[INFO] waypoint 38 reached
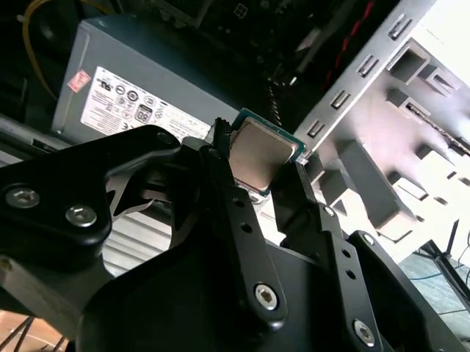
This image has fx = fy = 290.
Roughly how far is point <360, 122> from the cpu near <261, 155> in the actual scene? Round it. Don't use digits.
twenty-five centimetres
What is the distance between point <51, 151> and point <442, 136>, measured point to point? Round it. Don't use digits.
forty-two centimetres
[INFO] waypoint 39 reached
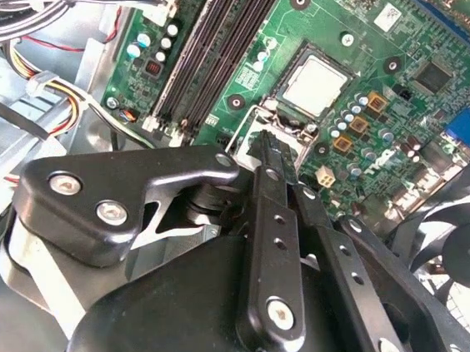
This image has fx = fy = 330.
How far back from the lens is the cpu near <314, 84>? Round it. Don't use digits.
twenty-one centimetres
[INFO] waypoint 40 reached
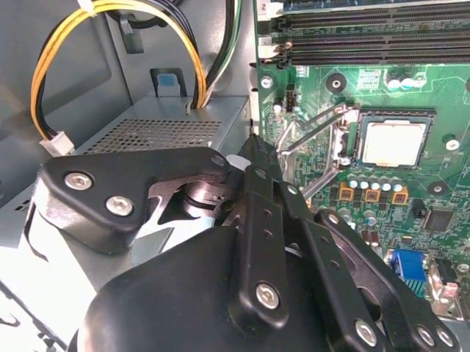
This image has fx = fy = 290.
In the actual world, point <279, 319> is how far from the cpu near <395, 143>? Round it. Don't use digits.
sixteen centimetres
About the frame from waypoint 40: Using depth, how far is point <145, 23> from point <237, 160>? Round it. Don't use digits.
thirteen centimetres
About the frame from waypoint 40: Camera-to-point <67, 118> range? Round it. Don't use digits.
eighteen centimetres
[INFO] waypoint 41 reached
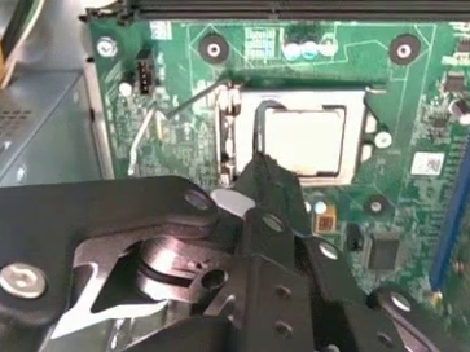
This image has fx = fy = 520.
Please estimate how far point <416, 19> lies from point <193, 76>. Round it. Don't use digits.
nine centimetres
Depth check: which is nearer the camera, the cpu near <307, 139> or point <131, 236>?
point <131, 236>
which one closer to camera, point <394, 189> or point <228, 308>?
point <228, 308>
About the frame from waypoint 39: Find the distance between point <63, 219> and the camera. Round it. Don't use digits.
seven centimetres
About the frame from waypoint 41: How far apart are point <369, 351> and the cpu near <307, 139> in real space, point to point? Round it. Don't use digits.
fourteen centimetres
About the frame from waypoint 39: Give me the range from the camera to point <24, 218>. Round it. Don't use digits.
seven centimetres
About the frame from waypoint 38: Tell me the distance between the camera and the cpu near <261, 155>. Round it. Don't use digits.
fifteen centimetres
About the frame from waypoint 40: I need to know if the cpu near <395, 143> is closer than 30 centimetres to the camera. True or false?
true
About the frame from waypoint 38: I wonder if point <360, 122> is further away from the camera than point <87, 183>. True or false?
true
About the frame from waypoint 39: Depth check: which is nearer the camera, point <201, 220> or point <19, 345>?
point <201, 220>
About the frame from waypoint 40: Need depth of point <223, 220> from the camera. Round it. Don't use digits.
twelve centimetres
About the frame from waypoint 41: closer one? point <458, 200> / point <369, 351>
point <369, 351>
